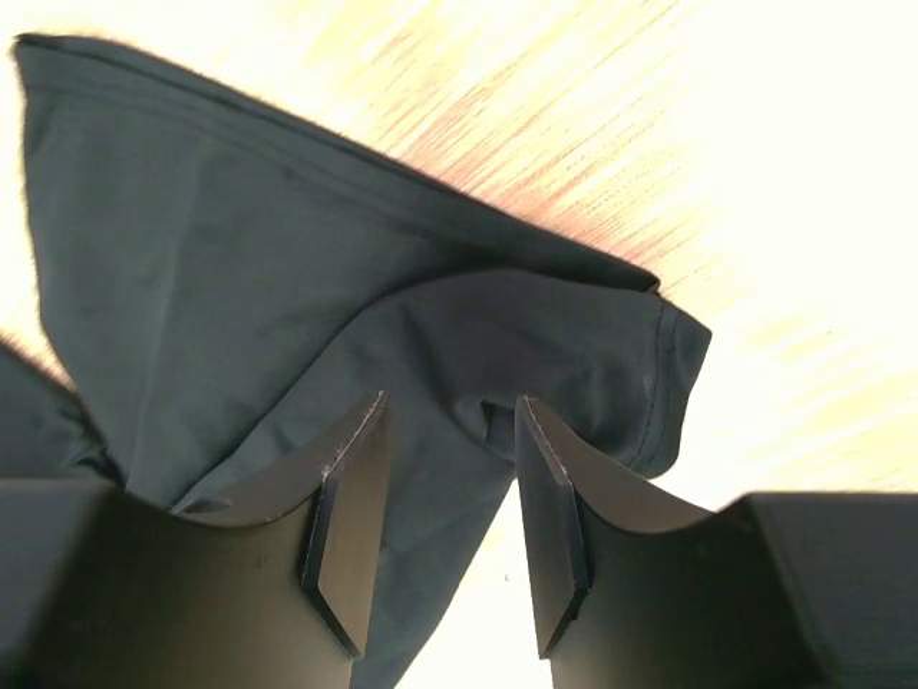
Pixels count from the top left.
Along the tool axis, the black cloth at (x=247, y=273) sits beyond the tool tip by 10.9 centimetres.
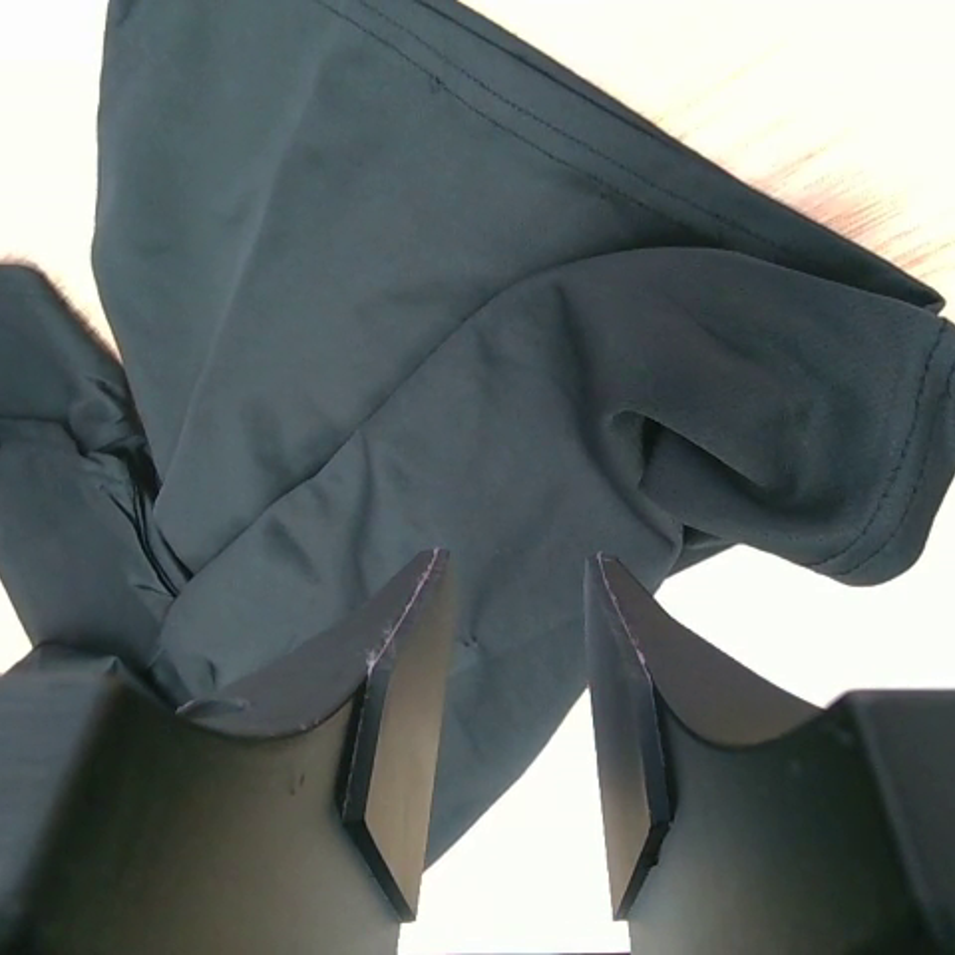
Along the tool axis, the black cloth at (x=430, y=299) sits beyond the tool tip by 13.0 centimetres.
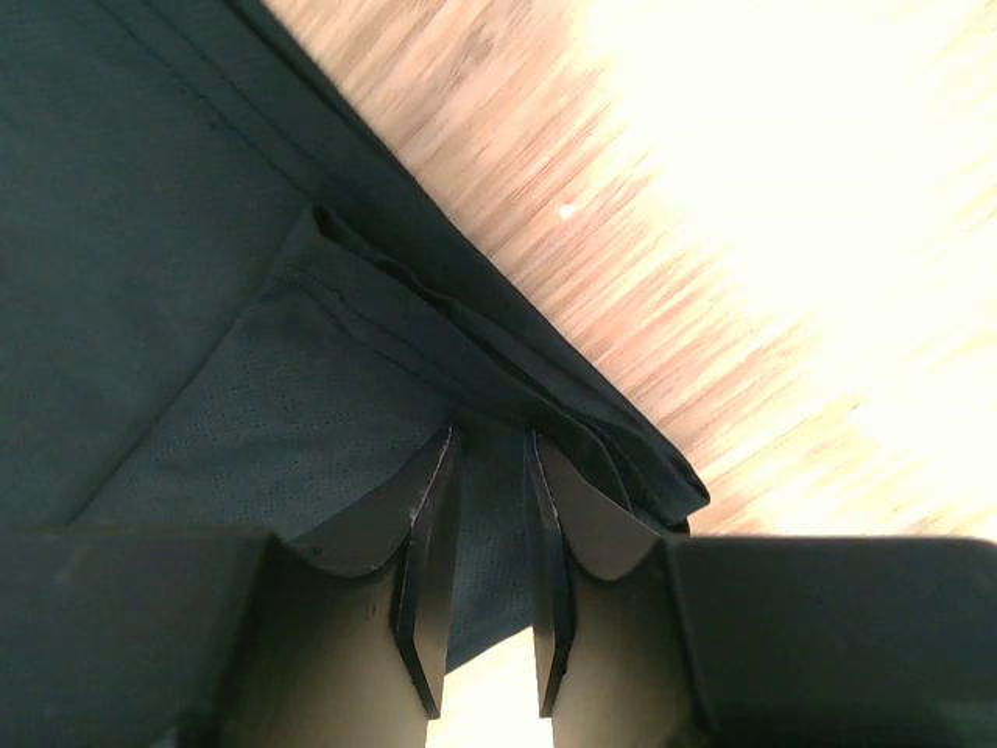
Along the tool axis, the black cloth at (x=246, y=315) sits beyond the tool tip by 2.0 centimetres.
